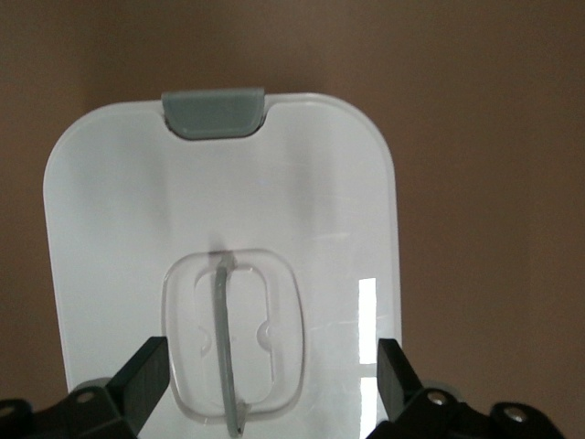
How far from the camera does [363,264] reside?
0.245m

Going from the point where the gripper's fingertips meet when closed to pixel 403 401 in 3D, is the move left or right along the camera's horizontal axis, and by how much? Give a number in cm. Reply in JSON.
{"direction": "right", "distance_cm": 4.5}

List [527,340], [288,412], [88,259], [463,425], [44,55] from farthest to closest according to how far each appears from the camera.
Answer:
1. [527,340]
2. [44,55]
3. [288,412]
4. [88,259]
5. [463,425]

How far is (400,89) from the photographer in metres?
0.387

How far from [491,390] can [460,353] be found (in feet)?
0.213

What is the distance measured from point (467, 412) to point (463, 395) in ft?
1.279

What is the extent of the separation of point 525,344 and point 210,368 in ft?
1.259

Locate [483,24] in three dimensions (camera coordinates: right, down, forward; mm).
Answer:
(207, -219, 386)

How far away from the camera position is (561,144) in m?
0.405

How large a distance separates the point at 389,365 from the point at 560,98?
16.88 inches

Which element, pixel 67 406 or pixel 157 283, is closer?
pixel 67 406

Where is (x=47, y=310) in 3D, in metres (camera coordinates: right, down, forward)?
(-0.269, 0.095, 0.382)

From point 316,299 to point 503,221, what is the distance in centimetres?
28.4

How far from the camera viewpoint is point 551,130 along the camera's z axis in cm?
40.3

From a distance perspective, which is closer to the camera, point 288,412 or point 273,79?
point 288,412

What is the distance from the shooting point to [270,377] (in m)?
0.253

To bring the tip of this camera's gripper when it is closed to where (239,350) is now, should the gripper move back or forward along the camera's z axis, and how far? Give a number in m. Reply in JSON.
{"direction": "forward", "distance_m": 0.084}

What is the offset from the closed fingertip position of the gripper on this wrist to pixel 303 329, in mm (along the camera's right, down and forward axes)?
(16, 13, 86)

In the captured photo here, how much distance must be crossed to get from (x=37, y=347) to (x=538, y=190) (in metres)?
0.594

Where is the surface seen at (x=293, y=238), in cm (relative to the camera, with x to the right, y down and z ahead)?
(-0.1, 1.0, 24.0)

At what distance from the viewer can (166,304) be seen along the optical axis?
9.59 inches

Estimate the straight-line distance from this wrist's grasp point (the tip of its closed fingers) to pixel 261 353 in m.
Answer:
0.092

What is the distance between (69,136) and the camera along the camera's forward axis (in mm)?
224

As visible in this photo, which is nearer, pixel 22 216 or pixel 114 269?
pixel 114 269

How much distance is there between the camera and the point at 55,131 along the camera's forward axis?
1.204ft

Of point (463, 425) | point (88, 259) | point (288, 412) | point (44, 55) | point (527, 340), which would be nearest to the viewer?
point (463, 425)

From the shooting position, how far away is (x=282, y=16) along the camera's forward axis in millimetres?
372
